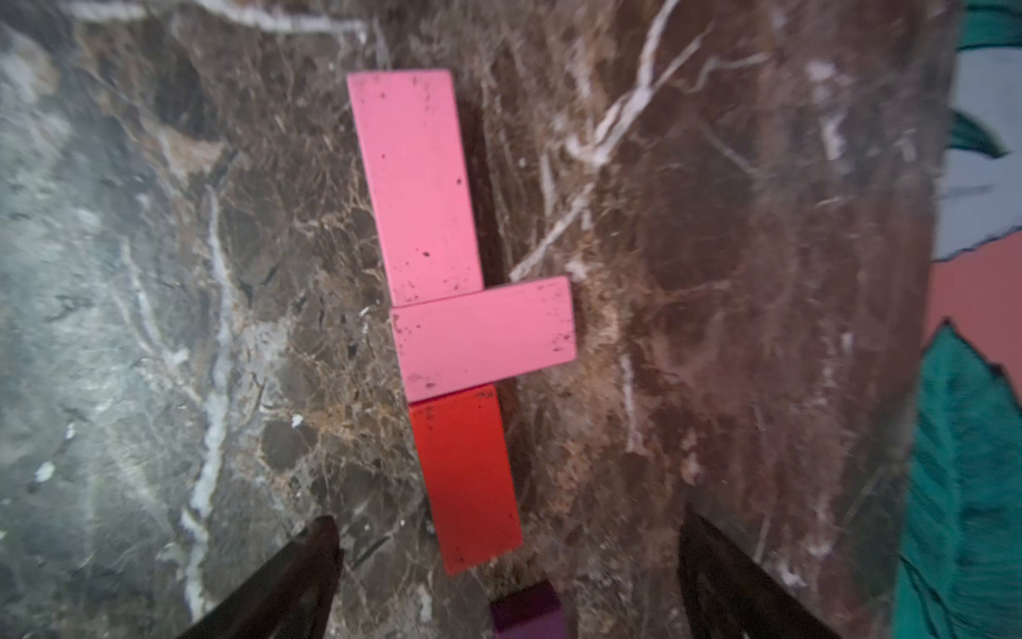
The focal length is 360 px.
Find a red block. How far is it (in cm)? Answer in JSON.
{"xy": [467, 475], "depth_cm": 12.6}
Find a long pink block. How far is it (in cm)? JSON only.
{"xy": [415, 188], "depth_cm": 10.7}
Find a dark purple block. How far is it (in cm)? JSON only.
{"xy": [528, 614], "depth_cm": 14.5}
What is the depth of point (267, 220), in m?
0.11
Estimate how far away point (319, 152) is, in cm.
11.1
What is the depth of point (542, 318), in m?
0.12
